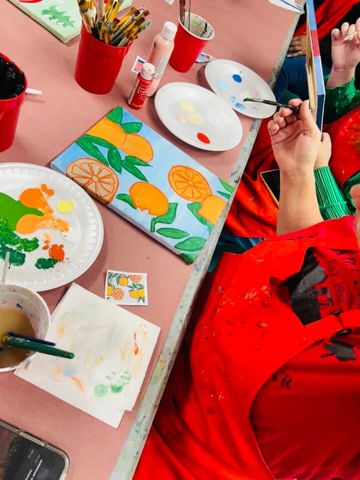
Looking at this picture, how long is the paint bottle near x=161, y=52 (centimeters)? Answer in JSON.
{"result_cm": 15.5}
How far does the white paper plate near x=198, y=116 extend at its longest (centimeters)? Answer in JSON.
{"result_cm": 21.3}
real length of the red plastic cup near x=98, y=63 (centimeters)? Answer in JSON.
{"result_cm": 13.8}
which is deeper the white paper plate near x=198, y=116 or the red plastic cup near x=98, y=63
Answer in JSON.
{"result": "white paper plate"}
